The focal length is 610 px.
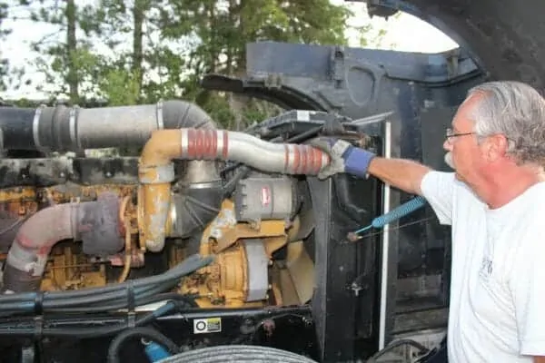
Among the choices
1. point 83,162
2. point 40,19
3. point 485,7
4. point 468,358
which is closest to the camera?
point 468,358

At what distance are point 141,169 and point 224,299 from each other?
2.51ft

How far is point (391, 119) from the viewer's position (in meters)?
2.70

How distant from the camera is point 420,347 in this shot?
2803mm

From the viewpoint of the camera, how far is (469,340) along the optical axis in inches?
72.1

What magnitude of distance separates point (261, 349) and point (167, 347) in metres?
0.61

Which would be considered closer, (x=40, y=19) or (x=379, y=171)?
(x=379, y=171)

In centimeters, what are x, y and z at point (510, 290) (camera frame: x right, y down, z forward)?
(65, 30, 167)

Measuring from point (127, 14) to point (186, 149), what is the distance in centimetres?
929

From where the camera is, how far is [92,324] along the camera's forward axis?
2562 mm

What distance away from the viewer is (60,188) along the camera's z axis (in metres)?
3.04

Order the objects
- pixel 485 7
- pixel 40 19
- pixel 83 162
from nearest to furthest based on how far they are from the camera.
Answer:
pixel 485 7 < pixel 83 162 < pixel 40 19

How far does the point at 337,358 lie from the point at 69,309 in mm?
1182

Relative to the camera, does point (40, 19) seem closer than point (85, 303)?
No

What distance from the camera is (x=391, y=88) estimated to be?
4.25 meters

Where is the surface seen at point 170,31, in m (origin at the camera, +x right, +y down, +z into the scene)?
(-1.80, -2.64, 10.69)

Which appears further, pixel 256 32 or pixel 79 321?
pixel 256 32

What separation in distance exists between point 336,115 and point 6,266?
1654 millimetres

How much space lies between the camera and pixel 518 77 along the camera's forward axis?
261 cm

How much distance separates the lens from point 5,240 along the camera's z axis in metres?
2.79

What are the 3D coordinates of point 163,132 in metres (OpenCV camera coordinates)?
(-0.46, -0.21, 2.56)

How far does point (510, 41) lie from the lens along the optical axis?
249 cm

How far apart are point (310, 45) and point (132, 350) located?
2.48m
